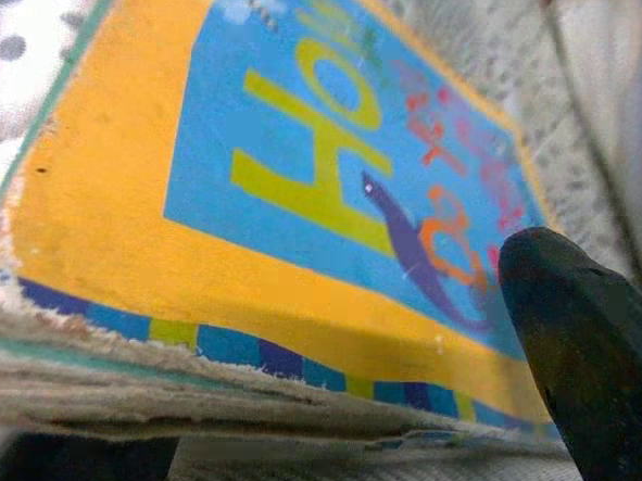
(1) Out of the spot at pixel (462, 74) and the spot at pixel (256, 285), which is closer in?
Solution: the spot at pixel (256, 285)
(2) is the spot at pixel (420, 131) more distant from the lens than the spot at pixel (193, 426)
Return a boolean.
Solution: true
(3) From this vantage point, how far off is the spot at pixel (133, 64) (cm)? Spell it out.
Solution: eight centimetres
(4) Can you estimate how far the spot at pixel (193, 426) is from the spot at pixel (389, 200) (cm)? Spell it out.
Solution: eight centimetres
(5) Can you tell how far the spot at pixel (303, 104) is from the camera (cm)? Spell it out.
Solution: eleven centimetres
